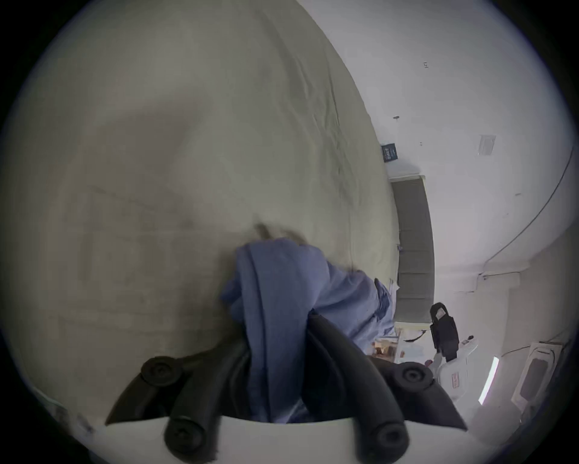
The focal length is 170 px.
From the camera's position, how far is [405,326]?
0.83 metres

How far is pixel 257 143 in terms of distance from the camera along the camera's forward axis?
0.11 meters

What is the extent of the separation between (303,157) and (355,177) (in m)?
0.19

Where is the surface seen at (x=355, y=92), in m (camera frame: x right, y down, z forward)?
(0.301, -0.649, 0.579)

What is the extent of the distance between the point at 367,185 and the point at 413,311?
96.5 cm

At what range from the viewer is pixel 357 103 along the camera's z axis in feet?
1.81

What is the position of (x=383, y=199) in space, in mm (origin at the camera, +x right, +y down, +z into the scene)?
(381, -135, 627)

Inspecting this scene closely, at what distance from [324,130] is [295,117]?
0.07 metres

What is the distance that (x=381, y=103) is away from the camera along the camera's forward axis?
2.464ft

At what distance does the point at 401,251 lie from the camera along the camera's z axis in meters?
1.01

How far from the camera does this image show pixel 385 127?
900mm

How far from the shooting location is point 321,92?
0.727 ft

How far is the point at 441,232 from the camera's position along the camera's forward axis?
1.51m

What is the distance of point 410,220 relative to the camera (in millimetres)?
1058

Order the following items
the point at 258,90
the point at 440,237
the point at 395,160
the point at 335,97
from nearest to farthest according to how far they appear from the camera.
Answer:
the point at 258,90, the point at 335,97, the point at 395,160, the point at 440,237

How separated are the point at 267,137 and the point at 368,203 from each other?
0.34 meters

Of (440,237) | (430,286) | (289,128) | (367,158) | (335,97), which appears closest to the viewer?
(289,128)

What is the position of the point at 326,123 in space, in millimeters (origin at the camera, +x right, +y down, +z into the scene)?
(55, -164, 219)

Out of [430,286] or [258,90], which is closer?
[258,90]

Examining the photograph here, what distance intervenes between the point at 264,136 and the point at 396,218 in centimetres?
120.0

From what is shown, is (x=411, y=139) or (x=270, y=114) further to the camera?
(x=411, y=139)

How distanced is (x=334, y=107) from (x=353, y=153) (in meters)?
0.10

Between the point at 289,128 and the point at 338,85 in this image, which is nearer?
the point at 289,128
